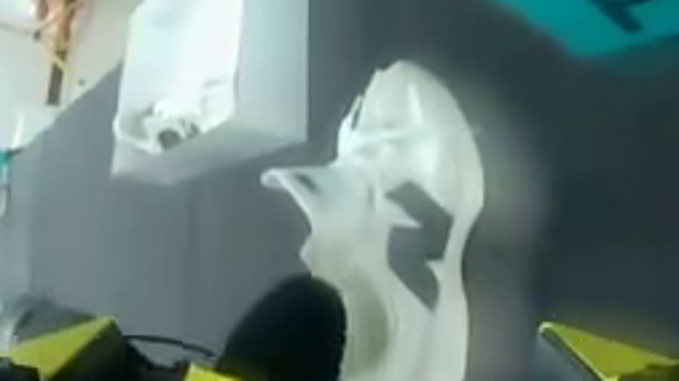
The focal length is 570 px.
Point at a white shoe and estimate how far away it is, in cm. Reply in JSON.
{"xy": [393, 207], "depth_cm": 42.5}
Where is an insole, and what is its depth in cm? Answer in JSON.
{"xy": [285, 347], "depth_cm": 36.9}
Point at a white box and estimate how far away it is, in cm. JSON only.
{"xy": [213, 55], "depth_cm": 83.9}
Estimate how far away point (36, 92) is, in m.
4.51
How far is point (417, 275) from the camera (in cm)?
41.8
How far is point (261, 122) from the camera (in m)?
0.61
